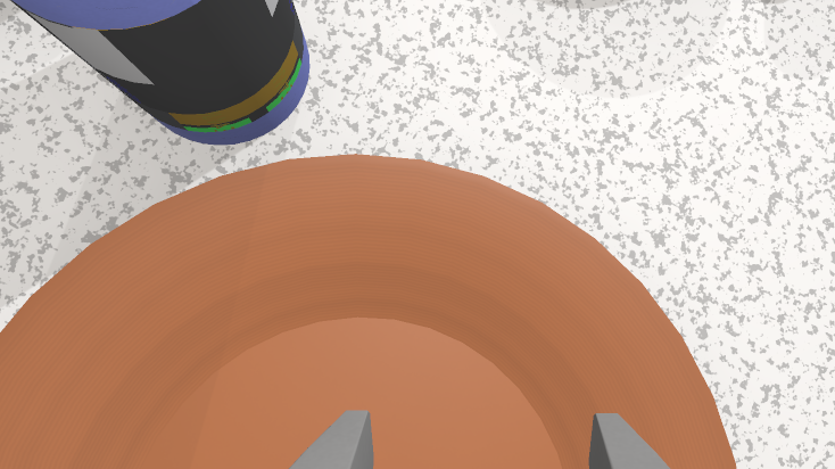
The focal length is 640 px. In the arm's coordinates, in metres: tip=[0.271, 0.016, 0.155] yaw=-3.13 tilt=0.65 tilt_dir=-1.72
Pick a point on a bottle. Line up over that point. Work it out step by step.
Bottle: at (168, 17)
Going straight down, the gripper lands at: (438, 374)
Gap right in the picture ≈ -0.059 m
Gap up in the picture ≈ 0.074 m
Picture right, in the arm's axes = (cos(yaw), sin(yaw)) = (cos(-3.13), sin(-3.13)) = (-1.000, -0.012)
Picture up, in the arm's axes = (-sin(yaw), cos(yaw)) = (0.012, -1.000)
Move = gap right × picture right + gap up × picture up = -0.059 × (-1.000, -0.012) + 0.074 × (0.012, -1.000) = (0.060, -0.073) m
New position = tip + move = (0.271, 0.016) + (0.060, -0.073) = (0.331, -0.057) m
Length of the move = √(0.060² + (-0.073)²) = 0.094 m
Lined up before moving (within 0.02 m)? 0.094 ≥ 0.02, so no
